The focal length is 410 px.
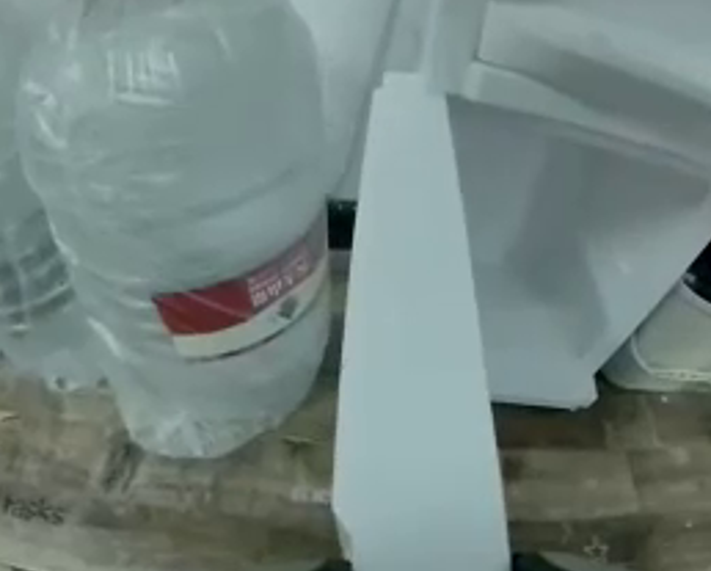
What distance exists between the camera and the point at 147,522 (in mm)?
427

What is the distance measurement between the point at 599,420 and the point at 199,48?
0.613 m

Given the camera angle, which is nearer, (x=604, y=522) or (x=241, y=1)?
(x=241, y=1)

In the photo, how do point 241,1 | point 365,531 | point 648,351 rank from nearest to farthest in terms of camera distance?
point 365,531 → point 241,1 → point 648,351

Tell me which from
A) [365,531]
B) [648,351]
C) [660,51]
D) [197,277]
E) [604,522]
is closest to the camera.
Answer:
[365,531]

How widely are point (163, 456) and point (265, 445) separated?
0.131 meters

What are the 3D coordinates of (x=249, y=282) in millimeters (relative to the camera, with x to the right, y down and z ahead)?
(-89, -3, 356)

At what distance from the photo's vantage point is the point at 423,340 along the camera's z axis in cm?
12.0

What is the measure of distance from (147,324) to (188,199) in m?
0.141

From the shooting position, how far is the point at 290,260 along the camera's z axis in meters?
0.376

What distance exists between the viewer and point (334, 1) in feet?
1.448

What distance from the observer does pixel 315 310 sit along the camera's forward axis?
45.7 cm

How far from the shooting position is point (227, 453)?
48.4 centimetres

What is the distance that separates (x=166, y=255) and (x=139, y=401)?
0.247 m

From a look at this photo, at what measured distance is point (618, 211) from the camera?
1.231ft

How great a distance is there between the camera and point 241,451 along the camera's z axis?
486 mm

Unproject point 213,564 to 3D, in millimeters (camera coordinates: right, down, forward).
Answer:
(-170, 300, 398)

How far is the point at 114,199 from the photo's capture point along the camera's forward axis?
0.270m

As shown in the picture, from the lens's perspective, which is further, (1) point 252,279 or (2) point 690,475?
(2) point 690,475

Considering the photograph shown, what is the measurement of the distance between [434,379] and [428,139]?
10.9cm

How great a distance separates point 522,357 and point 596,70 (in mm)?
396

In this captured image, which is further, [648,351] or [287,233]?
[648,351]

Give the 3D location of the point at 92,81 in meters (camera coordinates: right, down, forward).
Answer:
(-0.154, -0.121, 0.225)
